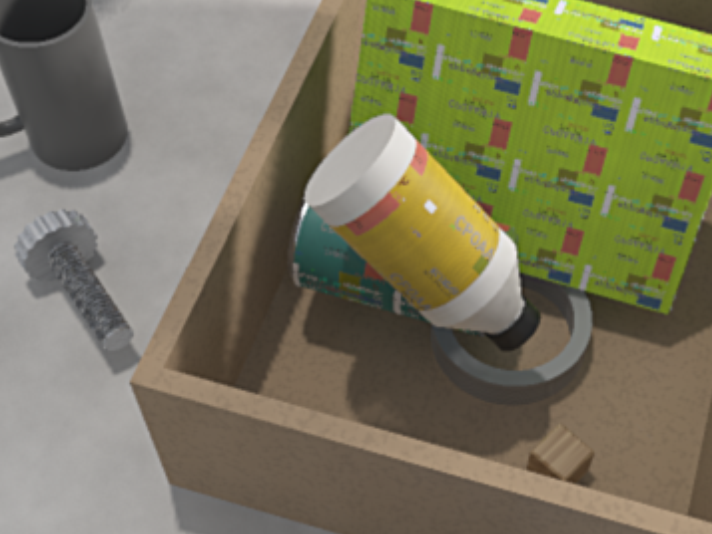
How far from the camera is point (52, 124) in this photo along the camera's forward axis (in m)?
0.791

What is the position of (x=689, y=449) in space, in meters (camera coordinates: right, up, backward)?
(0.195, -0.107, -0.695)

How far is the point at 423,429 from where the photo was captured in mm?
709

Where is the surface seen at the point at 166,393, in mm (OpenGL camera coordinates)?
(-91, -62, -596)

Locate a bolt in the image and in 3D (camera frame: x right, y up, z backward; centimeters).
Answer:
(64, 262), at (-17.4, 0.2, -74.7)

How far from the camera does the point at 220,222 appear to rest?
25.69 inches

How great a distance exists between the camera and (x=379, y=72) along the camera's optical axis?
0.690 m

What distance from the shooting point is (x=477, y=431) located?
70.7cm

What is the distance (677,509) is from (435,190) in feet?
0.786

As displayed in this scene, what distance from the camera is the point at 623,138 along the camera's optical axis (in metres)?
0.664

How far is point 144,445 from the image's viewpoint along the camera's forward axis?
0.713 metres

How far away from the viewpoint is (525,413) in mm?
712
